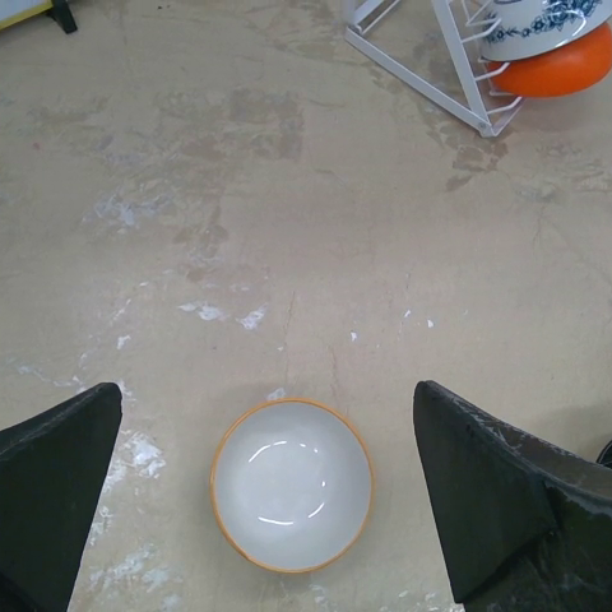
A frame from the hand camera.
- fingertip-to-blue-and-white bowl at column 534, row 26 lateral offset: Right: 22 centimetres
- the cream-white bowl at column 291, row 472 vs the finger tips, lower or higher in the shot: Lower
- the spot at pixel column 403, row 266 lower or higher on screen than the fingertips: Higher
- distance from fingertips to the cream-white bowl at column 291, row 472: 24 centimetres
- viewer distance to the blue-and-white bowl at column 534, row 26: 42 centimetres
